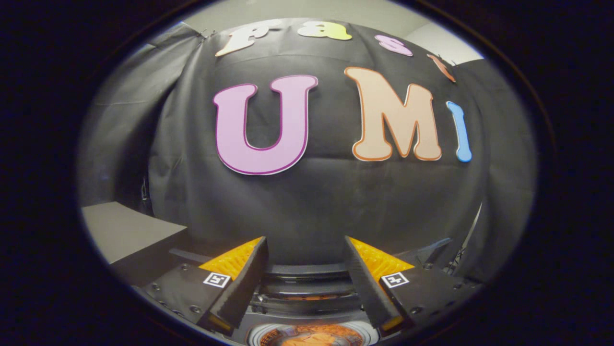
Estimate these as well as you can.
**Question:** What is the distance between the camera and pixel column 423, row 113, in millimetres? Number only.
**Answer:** 333

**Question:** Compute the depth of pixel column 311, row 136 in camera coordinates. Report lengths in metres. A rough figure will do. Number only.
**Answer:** 0.34

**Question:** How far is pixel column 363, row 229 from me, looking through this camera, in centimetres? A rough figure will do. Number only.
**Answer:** 38

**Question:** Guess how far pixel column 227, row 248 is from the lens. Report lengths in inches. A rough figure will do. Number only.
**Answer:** 16

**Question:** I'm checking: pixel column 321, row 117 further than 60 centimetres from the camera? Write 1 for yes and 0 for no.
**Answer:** 0

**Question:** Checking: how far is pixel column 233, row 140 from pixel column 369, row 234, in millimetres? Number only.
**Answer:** 455

